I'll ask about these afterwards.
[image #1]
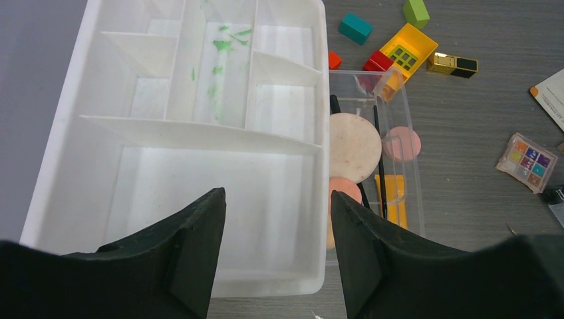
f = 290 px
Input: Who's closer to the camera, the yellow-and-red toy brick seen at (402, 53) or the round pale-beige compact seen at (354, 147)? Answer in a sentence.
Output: Out of the yellow-and-red toy brick seen at (402, 53) and the round pale-beige compact seen at (354, 147), closest to the camera is the round pale-beige compact.
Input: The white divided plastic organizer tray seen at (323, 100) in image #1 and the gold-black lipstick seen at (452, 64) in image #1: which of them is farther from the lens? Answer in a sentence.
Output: Of the two, the white divided plastic organizer tray seen at (323, 100) in image #1 and the gold-black lipstick seen at (452, 64) in image #1, the farther is the gold-black lipstick.
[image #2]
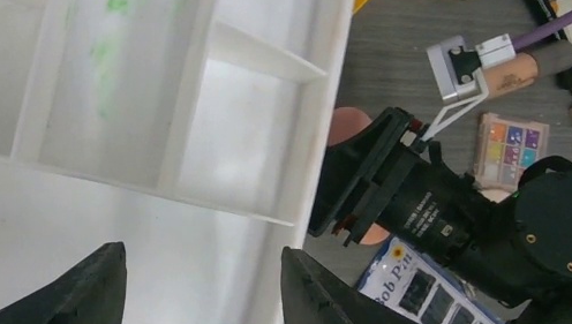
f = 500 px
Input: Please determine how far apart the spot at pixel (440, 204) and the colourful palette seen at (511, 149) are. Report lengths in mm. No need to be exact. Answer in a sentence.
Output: Measured point to point, the spot at pixel (440, 204) and the colourful palette seen at (511, 149) are 211mm apart.
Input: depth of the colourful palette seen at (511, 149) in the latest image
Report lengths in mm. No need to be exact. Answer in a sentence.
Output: By my estimate, the colourful palette seen at (511, 149) in the latest image is 513mm from the camera.
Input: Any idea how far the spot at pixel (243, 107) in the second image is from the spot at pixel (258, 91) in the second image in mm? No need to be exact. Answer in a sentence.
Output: The spot at pixel (243, 107) in the second image and the spot at pixel (258, 91) in the second image sit about 9mm from each other.
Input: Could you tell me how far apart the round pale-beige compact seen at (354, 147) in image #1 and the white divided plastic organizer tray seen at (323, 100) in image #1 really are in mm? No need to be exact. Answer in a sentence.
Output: A straight line from the round pale-beige compact seen at (354, 147) in image #1 to the white divided plastic organizer tray seen at (323, 100) in image #1 would be 130mm long.
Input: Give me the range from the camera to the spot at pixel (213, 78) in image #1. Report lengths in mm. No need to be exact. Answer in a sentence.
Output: The camera is separated from the spot at pixel (213, 78) in image #1 by 250mm.
